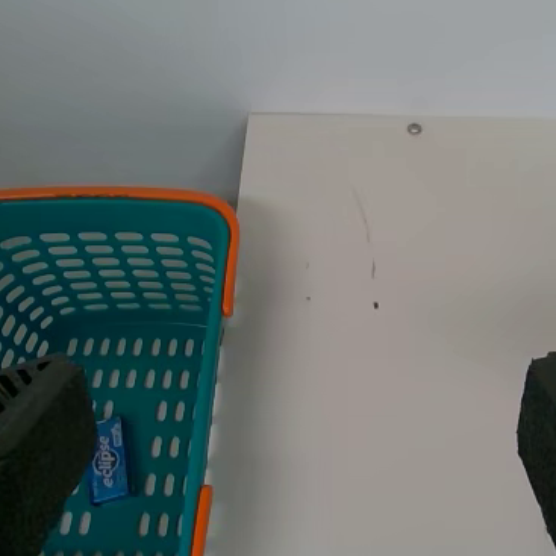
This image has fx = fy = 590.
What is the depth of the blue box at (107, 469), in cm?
55.4
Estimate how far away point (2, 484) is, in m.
0.083
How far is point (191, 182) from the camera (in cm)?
68.7
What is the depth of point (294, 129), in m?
0.596
